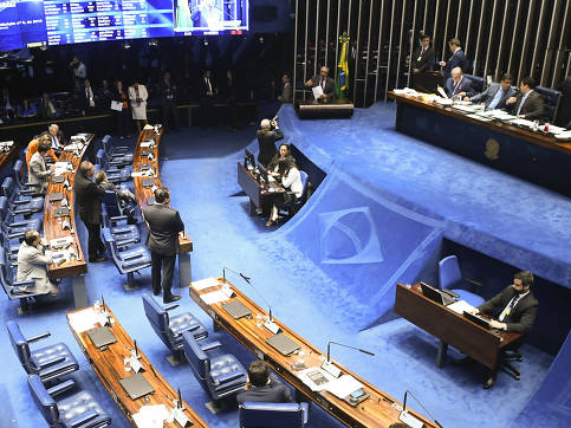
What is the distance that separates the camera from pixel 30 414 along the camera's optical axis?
6.96 meters

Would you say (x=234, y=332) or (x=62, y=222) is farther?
(x=62, y=222)

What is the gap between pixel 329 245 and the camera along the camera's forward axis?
10.3 meters

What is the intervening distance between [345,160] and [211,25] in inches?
244

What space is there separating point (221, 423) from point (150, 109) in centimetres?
1281

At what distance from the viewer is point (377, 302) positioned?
8.91 m

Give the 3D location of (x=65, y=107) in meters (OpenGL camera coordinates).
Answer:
(-5.94, 2.89, -17.14)

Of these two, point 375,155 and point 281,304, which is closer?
point 281,304

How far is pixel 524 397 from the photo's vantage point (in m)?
7.26

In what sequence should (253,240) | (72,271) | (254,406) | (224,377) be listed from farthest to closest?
(253,240) > (72,271) > (224,377) > (254,406)

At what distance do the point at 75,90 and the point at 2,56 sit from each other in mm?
2067

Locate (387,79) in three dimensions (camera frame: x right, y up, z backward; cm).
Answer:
(243, 321, -1575)

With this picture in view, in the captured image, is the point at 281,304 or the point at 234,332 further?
the point at 281,304

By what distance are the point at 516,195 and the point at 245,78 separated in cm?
1111

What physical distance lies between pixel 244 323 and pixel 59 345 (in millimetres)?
2216

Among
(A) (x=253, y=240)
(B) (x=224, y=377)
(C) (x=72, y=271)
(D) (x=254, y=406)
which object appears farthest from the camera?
(A) (x=253, y=240)

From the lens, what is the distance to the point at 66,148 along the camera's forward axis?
1393cm

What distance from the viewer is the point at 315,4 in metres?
16.3

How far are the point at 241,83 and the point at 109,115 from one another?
4034mm

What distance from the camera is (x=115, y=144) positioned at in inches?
640

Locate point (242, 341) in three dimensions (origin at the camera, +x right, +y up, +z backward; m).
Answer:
(-0.49, -1.45, -7.25)

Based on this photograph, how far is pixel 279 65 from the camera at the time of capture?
1928 cm

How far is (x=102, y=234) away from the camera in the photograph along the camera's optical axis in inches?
393
